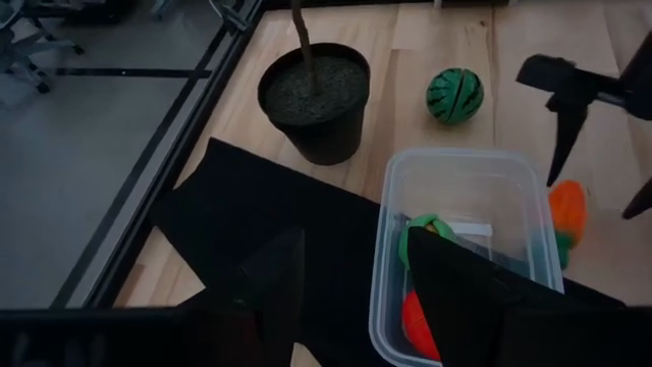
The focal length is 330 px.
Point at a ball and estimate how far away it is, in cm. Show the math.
Location: (455, 91)
Edge pixels: (442, 71), (466, 120)
Apparent span = sqrt((466 - 442)^2 + (120 - 71)^2) = 55 px
Real span ≈ 6.3 cm
Depth = focal length * real span / apparent span = 330 * 6.3 / 55 = 37.8 cm
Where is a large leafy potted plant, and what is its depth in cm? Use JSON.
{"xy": [313, 86], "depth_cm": 36.7}
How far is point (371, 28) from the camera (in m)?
0.548
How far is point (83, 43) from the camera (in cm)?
251.2
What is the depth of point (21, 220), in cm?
166.6
